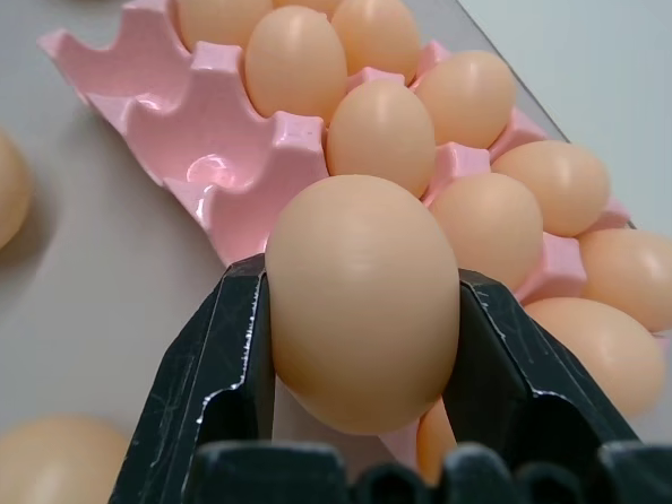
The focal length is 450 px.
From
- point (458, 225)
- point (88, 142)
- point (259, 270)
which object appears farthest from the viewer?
point (88, 142)

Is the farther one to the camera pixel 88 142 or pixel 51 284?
pixel 88 142

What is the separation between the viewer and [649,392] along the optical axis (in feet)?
0.44

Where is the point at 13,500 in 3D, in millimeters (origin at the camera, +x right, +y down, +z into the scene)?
(-67, 52, 90)

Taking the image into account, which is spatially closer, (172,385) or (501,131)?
(172,385)

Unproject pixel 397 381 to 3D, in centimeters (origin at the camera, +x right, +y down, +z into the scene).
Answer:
(1.0, 2.2, 7.5)

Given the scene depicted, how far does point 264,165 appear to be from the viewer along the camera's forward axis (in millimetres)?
148

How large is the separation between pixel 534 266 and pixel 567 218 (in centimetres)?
2.5

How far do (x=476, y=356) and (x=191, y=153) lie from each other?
5.26 inches

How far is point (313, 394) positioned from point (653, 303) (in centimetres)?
13.5

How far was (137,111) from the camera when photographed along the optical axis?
145mm

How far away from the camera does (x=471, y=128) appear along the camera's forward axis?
0.17 meters

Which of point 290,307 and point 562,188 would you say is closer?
point 290,307

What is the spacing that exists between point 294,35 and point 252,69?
19 mm

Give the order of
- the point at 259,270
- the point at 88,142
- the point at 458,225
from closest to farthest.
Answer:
1. the point at 259,270
2. the point at 458,225
3. the point at 88,142

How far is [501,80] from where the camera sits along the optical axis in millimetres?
177

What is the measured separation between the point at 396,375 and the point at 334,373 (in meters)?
0.01

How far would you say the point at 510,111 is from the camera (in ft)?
0.60

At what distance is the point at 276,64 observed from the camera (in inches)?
6.14

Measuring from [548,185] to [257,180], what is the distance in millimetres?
102

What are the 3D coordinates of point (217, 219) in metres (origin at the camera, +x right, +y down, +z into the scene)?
(-0.037, -0.010, 0.138)

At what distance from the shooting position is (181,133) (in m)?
0.16

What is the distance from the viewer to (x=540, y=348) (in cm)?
6.7
